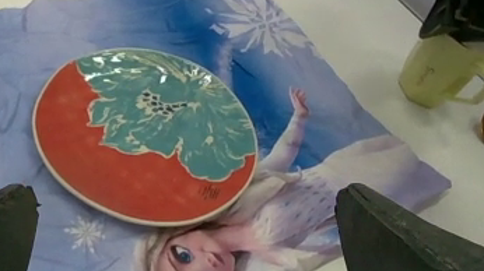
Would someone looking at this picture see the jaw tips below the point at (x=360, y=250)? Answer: No.
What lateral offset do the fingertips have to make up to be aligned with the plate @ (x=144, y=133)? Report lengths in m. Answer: Estimate: 0.055m left.
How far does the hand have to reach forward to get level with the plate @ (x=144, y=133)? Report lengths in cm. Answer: Around 25.1cm forward.
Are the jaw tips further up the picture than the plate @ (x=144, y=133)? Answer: No.
